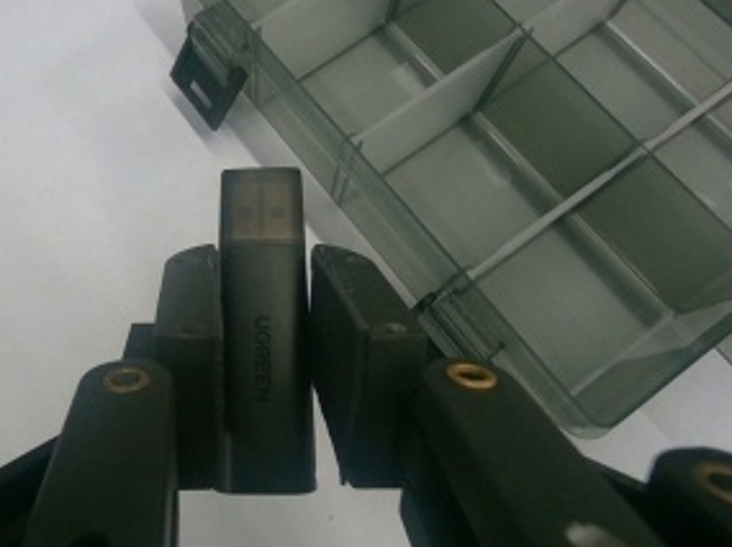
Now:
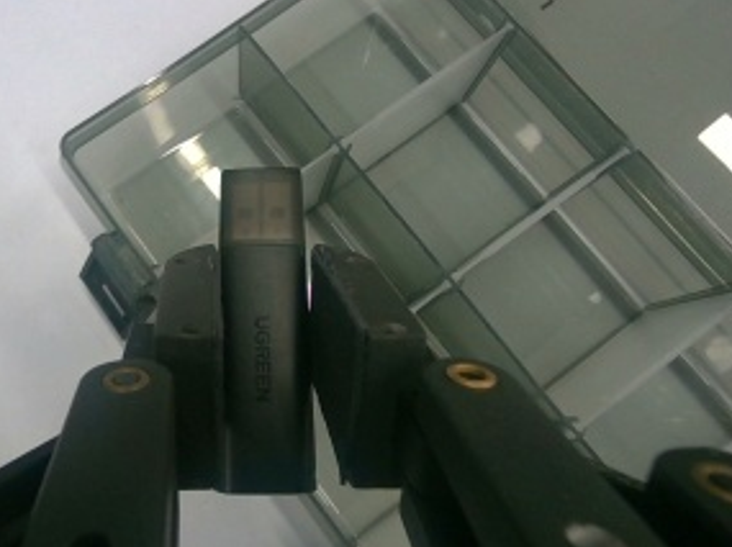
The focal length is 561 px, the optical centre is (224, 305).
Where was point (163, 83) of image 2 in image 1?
out of view
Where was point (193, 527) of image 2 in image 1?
hidden
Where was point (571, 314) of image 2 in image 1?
[629, 113]
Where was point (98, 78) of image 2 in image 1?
out of view
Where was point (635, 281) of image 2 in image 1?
[691, 83]
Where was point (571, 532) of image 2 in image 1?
on the gripper
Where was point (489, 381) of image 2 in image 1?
on the gripper
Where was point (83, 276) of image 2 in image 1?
[174, 73]
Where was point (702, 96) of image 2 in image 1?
out of view
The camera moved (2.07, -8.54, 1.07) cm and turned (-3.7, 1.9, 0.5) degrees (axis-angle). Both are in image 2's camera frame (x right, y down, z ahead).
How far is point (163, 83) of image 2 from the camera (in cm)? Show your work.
Same point in image 1: out of view, so can't triangulate
Depth by eye ≈ 16.4 cm
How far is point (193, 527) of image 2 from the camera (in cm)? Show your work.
Same point in image 1: hidden, so can't triangulate
Depth by eye ≈ 17.9 cm
